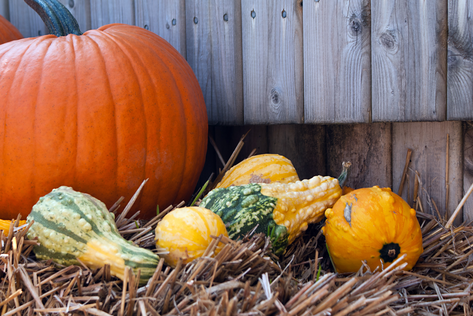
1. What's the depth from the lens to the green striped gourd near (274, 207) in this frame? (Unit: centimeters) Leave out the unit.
59.0
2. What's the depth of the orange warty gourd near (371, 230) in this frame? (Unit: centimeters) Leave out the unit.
55.8
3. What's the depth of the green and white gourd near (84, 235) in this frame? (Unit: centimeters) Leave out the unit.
52.5
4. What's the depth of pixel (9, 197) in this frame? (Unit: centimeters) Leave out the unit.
65.7
